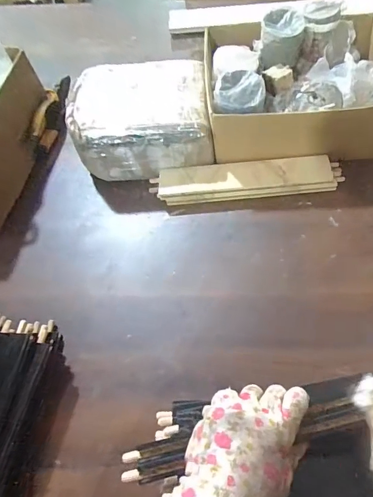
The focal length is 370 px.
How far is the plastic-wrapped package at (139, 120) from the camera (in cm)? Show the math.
Endpoints: (65, 120), (209, 120)
Real span ≈ 25.6 cm
Span in pixels = 209 − 65 = 144 px
Distance = focal length × real span ÷ span in pixels = 370 × 25.6 ÷ 144 = 65.8 cm
